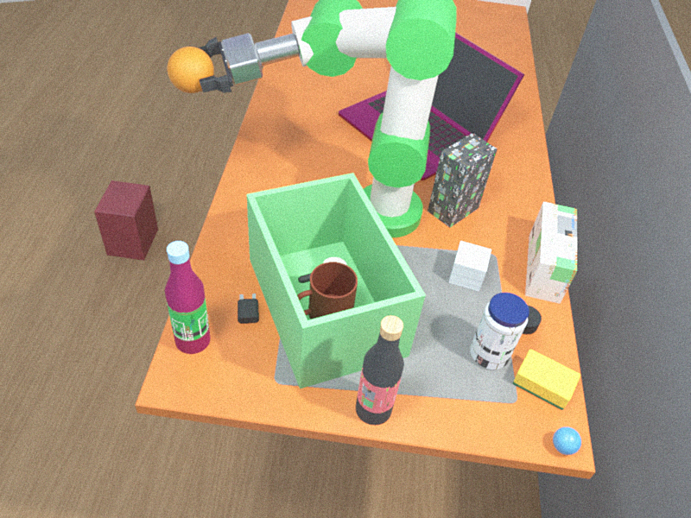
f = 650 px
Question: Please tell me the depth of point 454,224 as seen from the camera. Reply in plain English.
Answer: I'd estimate 135.8 cm.

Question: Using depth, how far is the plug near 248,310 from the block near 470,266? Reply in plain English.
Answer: Straight line: 41.3 cm.

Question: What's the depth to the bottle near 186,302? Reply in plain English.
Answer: The bottle near 186,302 sits about 99.5 cm away.

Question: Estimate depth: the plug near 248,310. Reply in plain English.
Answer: It's roughly 114.1 cm from the lens.

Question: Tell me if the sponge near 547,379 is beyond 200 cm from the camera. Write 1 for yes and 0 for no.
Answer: 0

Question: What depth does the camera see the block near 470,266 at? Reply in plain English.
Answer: Depth: 119.9 cm.

